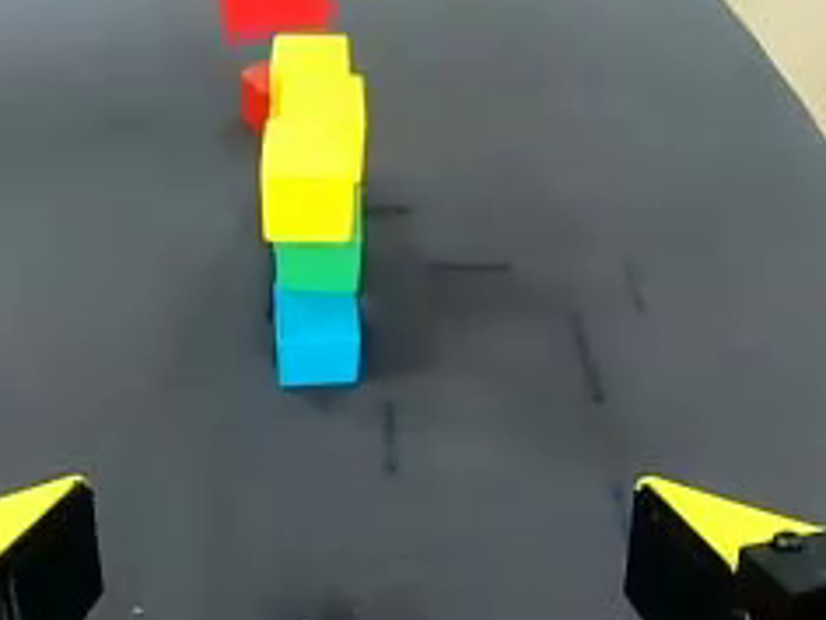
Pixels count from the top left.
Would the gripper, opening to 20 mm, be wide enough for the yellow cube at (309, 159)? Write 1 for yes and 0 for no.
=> 0
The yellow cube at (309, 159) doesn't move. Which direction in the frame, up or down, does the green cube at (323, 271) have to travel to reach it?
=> up
